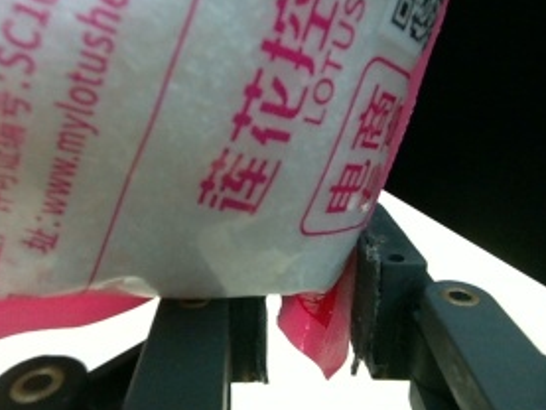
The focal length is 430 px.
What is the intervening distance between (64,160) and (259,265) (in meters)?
0.032

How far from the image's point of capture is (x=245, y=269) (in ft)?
0.223

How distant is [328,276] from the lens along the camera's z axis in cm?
7.7

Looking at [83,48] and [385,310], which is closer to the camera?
[83,48]

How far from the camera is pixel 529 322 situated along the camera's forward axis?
0.867ft

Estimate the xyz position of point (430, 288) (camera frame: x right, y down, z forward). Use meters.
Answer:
(0.027, 0.014, 0.073)

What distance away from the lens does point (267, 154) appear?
59 millimetres

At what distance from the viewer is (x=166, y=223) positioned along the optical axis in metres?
0.059

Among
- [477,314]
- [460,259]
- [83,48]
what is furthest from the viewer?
[460,259]

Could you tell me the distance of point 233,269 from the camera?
67 millimetres

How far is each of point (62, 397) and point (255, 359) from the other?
0.034 m

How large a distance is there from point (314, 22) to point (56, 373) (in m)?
0.057

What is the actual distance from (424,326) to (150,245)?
4.5 cm

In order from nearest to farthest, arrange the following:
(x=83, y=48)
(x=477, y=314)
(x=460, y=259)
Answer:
(x=83, y=48), (x=477, y=314), (x=460, y=259)

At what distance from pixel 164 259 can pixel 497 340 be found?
4.9cm

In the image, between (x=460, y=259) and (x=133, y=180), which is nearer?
(x=133, y=180)

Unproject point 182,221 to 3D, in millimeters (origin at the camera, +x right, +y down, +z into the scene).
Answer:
(-13, 2, 60)

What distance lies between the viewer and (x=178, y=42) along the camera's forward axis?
4.8 cm

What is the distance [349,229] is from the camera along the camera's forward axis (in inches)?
2.91

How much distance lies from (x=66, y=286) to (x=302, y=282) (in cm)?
3.7

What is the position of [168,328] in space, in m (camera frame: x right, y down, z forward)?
(-0.016, 0.018, 0.064)

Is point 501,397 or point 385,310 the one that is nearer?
point 501,397

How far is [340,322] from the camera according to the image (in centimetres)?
8.7
